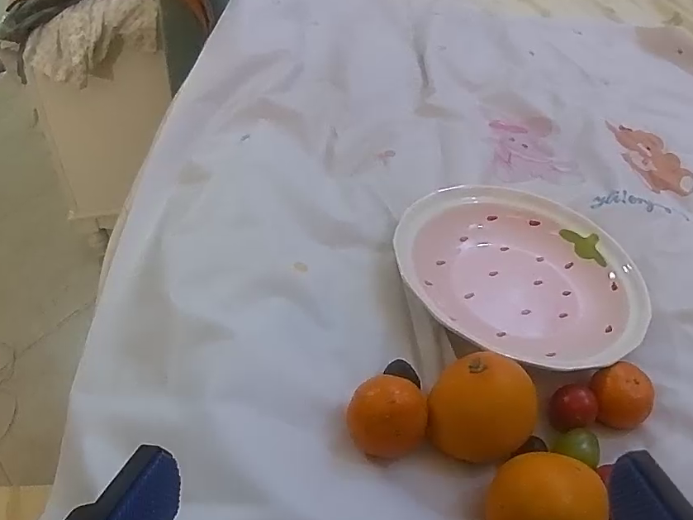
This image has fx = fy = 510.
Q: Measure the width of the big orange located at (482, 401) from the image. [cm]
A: 5.9cm.
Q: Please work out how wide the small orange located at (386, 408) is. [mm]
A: 42mm.
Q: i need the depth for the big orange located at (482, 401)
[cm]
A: 25.7cm.
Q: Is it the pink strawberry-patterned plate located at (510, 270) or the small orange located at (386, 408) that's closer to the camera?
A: The small orange.
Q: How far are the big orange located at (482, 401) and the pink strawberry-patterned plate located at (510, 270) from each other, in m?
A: 0.168m.
